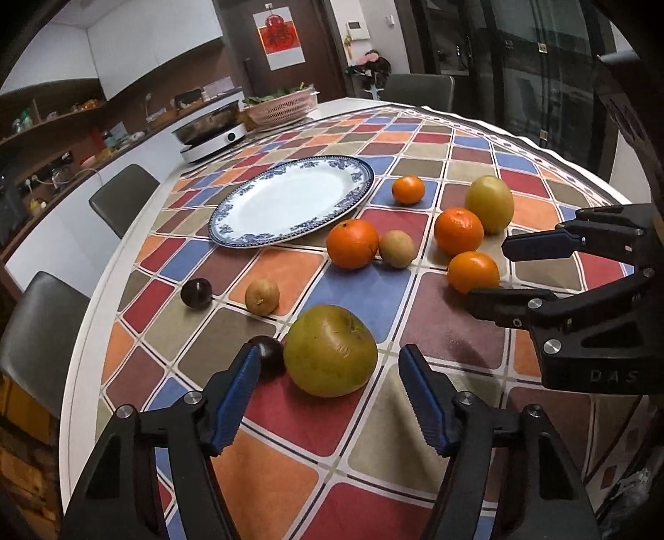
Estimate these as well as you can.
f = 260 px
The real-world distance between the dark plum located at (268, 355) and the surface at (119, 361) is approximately 19.2 centimetres.
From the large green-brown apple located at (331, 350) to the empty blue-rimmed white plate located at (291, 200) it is 24.4 centimetres.
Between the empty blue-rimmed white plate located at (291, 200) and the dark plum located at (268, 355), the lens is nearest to the dark plum.
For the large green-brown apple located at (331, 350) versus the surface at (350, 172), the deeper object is the surface at (350, 172).
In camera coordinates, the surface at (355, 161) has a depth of 32.4 centimetres.
